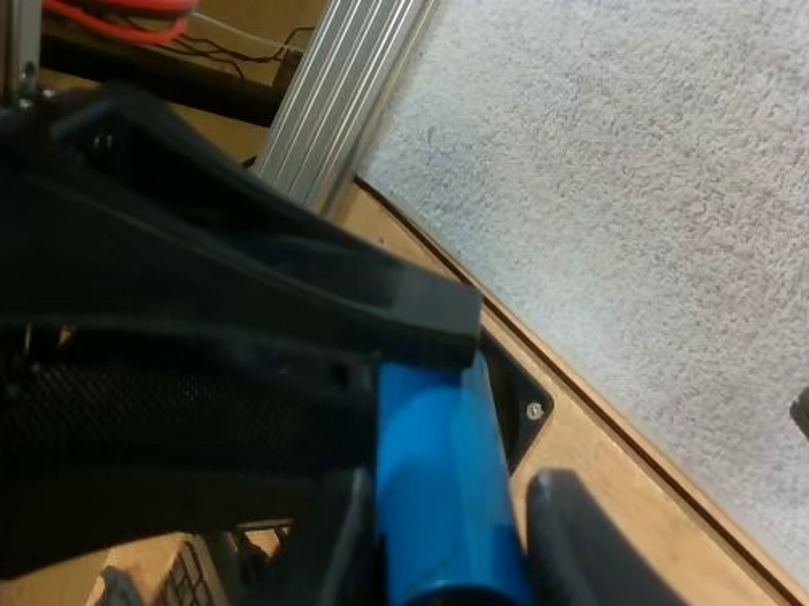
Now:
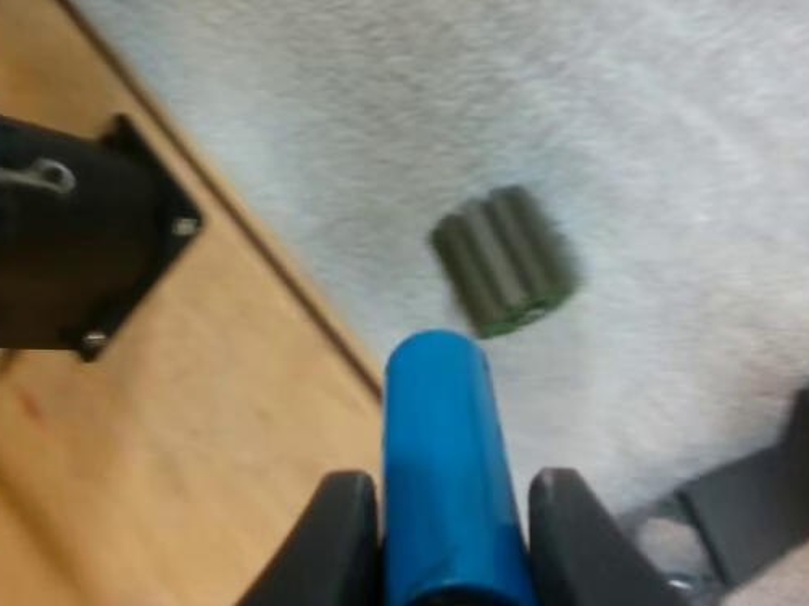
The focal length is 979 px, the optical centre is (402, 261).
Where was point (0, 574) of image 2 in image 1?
out of view
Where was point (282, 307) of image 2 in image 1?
[643, 484]
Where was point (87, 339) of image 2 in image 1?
hidden
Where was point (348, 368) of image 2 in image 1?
[723, 545]
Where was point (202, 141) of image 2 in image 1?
[540, 328]
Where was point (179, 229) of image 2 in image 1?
[531, 413]
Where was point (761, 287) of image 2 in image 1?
out of view
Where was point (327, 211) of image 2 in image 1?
[674, 386]
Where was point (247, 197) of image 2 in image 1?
[591, 378]
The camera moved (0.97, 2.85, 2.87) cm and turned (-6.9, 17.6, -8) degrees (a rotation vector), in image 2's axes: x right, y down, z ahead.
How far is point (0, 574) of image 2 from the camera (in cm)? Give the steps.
Match in image 1: out of view, so can't triangulate
Depth by eye ≈ 47.5 cm
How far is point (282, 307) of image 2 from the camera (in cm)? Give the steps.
Match in image 1: (643, 484)
Lens distortion: small
With the camera's turn undone = (643, 484) rotated by (6.9, -17.6, 8) degrees = (313, 368)
Disparity in y = 368 − 307 = 61 px
Pixels from centre = 368 − 261 = 107 px
Depth = (focal length × move down − pixels from centre × move ahead) / disparity = (979 × 2.85 − 107 × 2.87) / 61 = (2790.15 − 307.09) / 61 = 2483.06 / 61 = 40.7 cm
